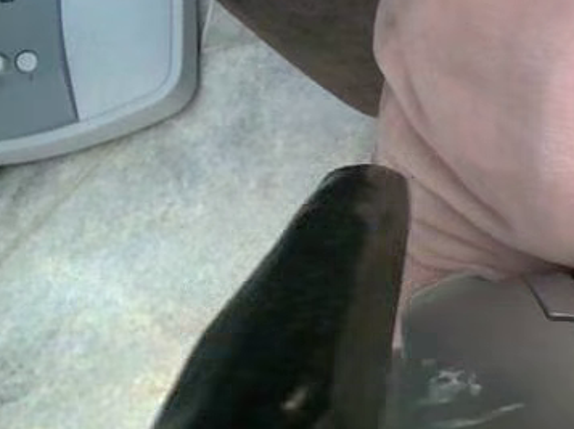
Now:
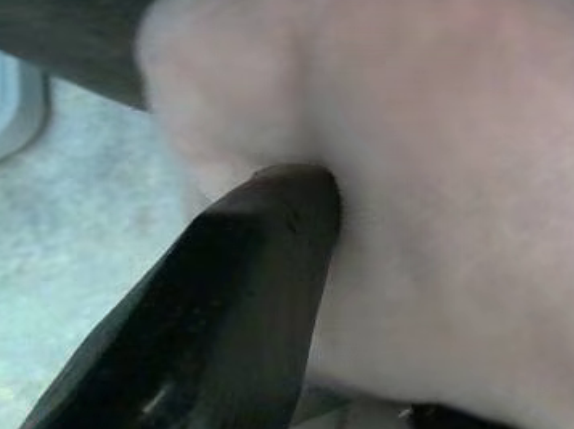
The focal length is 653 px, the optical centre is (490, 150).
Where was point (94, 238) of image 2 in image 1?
[225, 195]
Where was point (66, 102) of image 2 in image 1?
[213, 78]
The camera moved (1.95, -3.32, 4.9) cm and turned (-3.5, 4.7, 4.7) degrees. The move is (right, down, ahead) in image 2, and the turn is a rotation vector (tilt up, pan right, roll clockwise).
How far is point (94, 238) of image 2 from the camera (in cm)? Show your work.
In image 1: (225, 195)
Lens distortion: small
With the camera's turn undone = (225, 195) rotated by (3.5, -4.7, -4.7) degrees = (165, 181)
Disparity in x = 165 - 94 = 71 px
Pixels from centre = 165 - 490 = -325 px
Depth = (focal length * move right - pixels from centre * move ahead) / disparity = (653 * 1.95 - (-325) * 4.9) / 71 = (1273.35 - (-1592.5)) / 71 = 2865.85 / 71 = 40.4 cm
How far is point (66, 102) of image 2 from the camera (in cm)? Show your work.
In image 1: (213, 78)
Lens distortion: small
With the camera's turn undone = (213, 78) rotated by (3.5, -4.7, -4.7) degrees = (138, 60)
Disparity in x = 138 - 66 = 72 px
Pixels from centre = 138 - 490 = -352 px
Depth = (focal length * move right - pixels from centre * move ahead) / disparity = (653 * 1.95 - (-352) * 4.9) / 72 = (1273.35 - (-1724.8)) / 72 = 2998.15 / 72 = 41.6 cm
